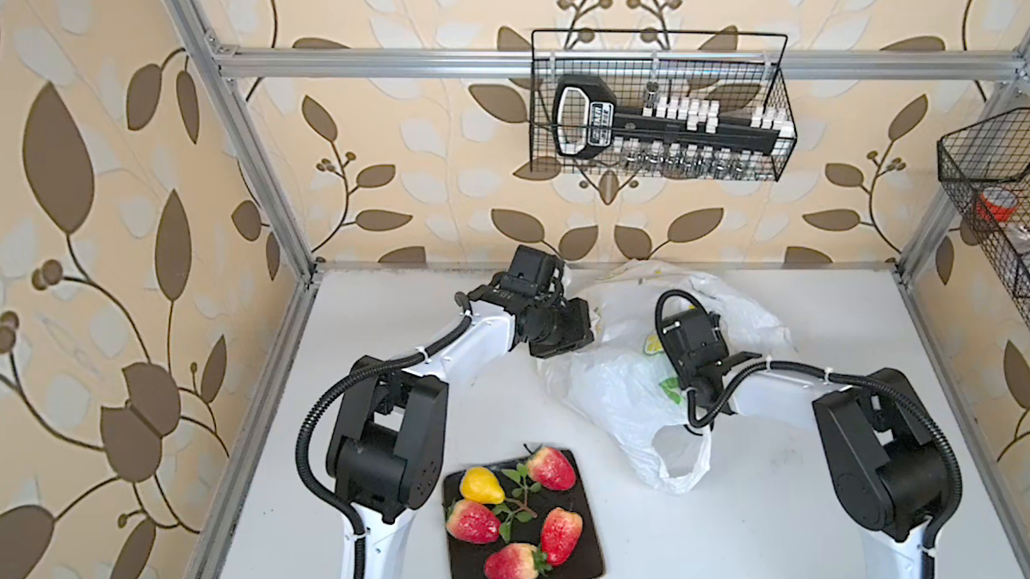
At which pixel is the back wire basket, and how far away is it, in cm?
(592, 118), 85.6 cm
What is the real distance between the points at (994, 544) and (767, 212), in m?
0.634
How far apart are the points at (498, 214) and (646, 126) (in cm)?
40.5
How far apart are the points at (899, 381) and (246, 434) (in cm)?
97.8
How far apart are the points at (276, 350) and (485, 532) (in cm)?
58.0
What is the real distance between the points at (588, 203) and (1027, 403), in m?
0.762
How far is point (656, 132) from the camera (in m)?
0.863
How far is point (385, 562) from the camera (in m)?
0.613
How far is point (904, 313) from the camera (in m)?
1.165
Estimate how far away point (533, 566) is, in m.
0.823
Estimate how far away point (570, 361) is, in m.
0.926
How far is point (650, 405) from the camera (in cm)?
86.4
